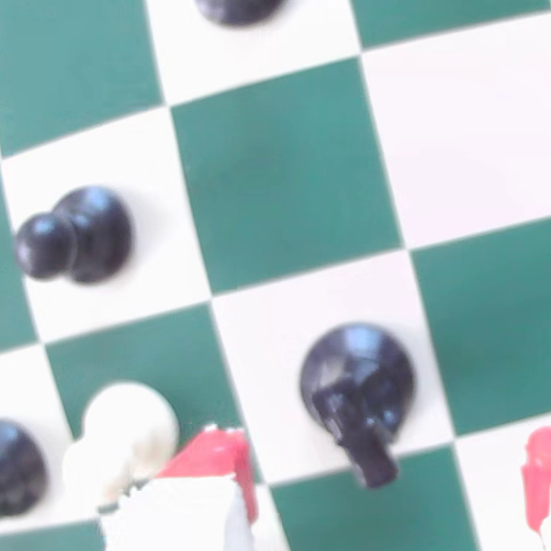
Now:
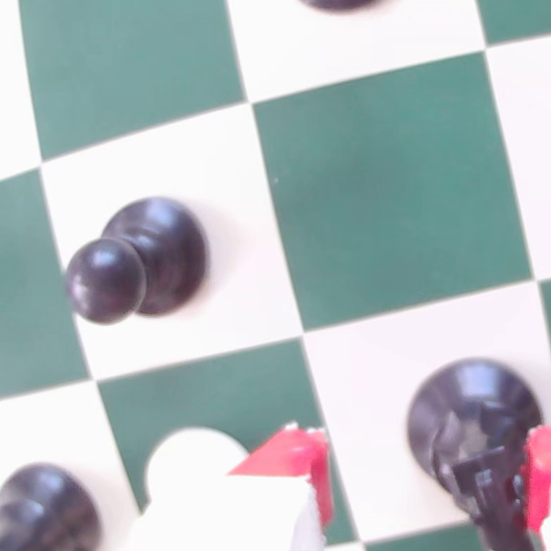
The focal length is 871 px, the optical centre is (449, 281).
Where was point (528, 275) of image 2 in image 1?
[400, 245]
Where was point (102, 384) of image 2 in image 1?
[48, 347]
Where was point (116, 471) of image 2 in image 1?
[59, 420]
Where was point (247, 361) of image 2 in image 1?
[166, 323]
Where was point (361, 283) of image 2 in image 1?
[259, 254]
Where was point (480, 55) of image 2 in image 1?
[356, 59]
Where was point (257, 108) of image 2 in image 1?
[174, 110]
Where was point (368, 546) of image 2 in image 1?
[272, 488]
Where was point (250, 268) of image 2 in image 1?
[168, 244]
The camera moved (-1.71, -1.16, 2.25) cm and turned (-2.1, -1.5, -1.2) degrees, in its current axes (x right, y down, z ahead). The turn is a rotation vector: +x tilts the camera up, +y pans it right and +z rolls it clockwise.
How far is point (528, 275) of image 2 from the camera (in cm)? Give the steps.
Match in image 1: (400, 245)
Lens distortion: small
With the camera's turn undone = (400, 245) rotated by (2.1, 1.5, 1.2) degrees = (424, 212)
Parallax in x = 424 − 528 = -104 px
Pixels from centre = 424 − 449 = -25 px
Depth = (focal length × move right − pixels from centre × move ahead) / parallax = (871 × (-1.71) − (-25) × 2.25) / (-104) = (-1489.41 − (-56.25)) / (-104) = -1433.16 / (-104) = 13.8 cm
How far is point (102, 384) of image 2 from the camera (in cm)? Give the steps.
Match in image 1: (48, 347)
Lens distortion: too large to triangulate
Depth ≈ 13.5 cm
